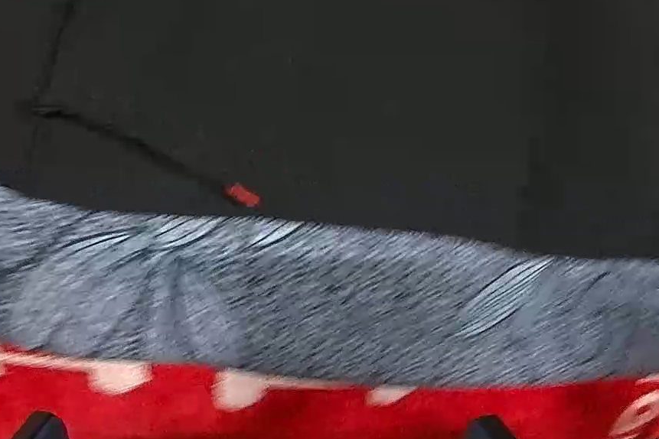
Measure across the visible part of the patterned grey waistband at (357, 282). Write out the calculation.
Real size: about 4.0 cm
Opposite edges: (346, 381), (364, 228)
Apparent size = sqrt((364 - 346)^2 + (381 - 228)^2) = 154 px
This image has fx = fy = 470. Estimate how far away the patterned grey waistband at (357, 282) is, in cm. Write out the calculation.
Depth = focal length * real size / apparent size = 470 * 4.0 / 154 = 12.2 cm
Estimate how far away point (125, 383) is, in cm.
13.2
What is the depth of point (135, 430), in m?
0.14
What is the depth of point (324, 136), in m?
0.11
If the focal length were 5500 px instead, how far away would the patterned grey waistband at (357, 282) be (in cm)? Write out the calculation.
Depth = focal length * real size / apparent size = 5500 * 4.0 / 154 = 142.9 cm
